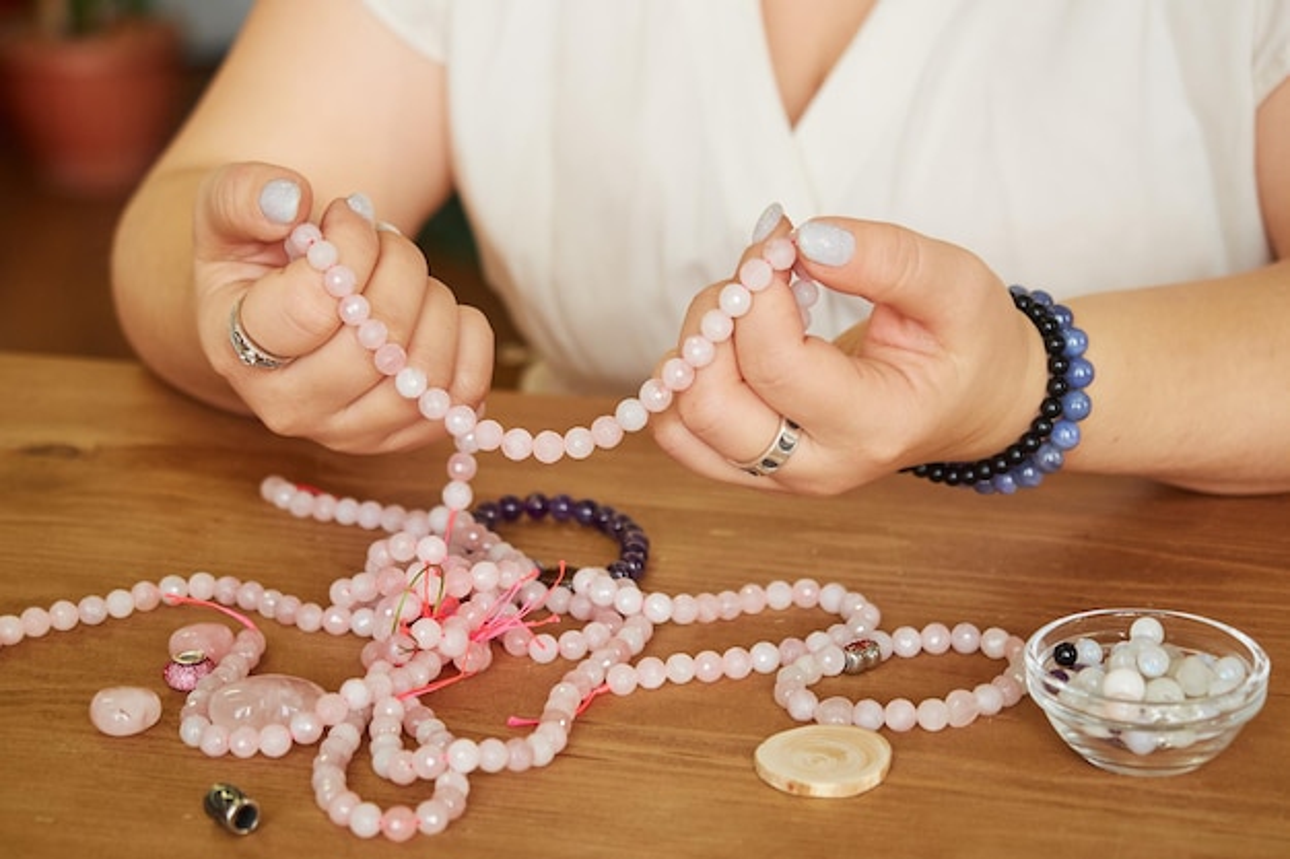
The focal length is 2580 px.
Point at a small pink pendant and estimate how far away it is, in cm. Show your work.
Position in the image: (262, 701)
Edges: (209, 711), (322, 691)
Apparent span = √((322 - 209)² + (711 - 691)²) = 115 px
Real span ≈ 2.9 cm
Depth = focal length × real span / apparent span = 2580 × 2.9 / 115 = 65.1 cm
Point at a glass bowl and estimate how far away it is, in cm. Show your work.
Position in the image: (1146, 686)
Edges: (1027, 676), (1266, 697)
Apparent span = √((1266 - 1027)² + (697 - 676)²) = 240 px
Real span ≈ 5.9 cm
Depth = focal length × real span / apparent span = 2580 × 5.9 / 240 = 63.4 cm
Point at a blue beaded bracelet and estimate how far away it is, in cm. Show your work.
Position in the image: (1049, 417)
Edges: (990, 493), (1074, 318)
Apparent span = √((1074 - 990)² + (493 - 318)²) = 194 px
Real span ≈ 5.5 cm
Depth = focal length × real span / apparent span = 2580 × 5.5 / 194 = 73.1 cm
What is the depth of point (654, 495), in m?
0.797
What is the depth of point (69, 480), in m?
0.811
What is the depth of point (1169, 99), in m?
0.903
